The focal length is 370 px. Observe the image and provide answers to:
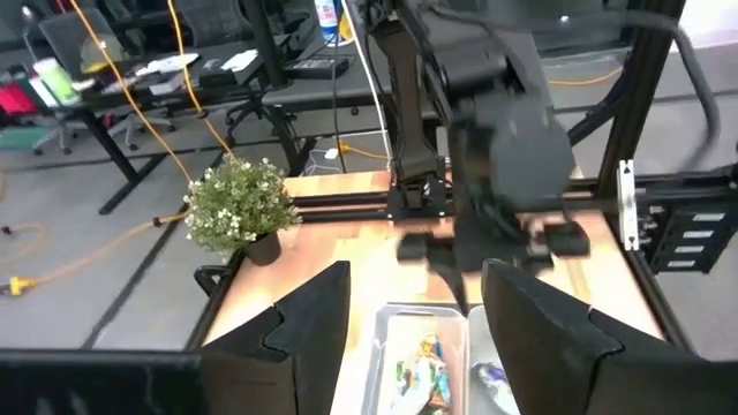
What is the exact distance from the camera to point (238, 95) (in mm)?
1972

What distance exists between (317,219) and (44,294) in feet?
7.696

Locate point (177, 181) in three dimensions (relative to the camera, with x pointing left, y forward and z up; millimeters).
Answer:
(1557, 2958, 238)

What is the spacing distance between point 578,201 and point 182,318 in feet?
6.047

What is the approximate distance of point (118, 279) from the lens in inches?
86.14

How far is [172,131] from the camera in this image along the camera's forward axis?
3.724m

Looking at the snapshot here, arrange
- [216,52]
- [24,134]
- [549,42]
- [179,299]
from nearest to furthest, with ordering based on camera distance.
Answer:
[179,299], [216,52], [549,42], [24,134]

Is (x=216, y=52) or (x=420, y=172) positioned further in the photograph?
(x=216, y=52)

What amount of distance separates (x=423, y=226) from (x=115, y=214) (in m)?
2.820

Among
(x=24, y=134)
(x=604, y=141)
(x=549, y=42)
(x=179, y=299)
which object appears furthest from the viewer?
(x=24, y=134)

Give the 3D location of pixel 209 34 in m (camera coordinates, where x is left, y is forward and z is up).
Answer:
(1.418, 3.217, 1.542)

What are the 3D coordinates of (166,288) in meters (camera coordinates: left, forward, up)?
(1.134, 2.042, -0.426)

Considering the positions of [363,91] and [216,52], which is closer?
[363,91]

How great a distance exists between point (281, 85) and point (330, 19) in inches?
13.11

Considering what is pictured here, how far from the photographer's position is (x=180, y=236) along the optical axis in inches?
93.90

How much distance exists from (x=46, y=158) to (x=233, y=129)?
2.100 m

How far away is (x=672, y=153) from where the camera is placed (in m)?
2.091

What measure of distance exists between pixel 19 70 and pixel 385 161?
2.242 metres

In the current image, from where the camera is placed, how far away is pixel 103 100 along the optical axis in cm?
207.0

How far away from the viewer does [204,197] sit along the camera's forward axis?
2.128 feet

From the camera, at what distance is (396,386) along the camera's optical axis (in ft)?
1.668

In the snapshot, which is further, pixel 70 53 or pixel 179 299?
pixel 70 53

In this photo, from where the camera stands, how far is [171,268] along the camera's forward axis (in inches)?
85.58
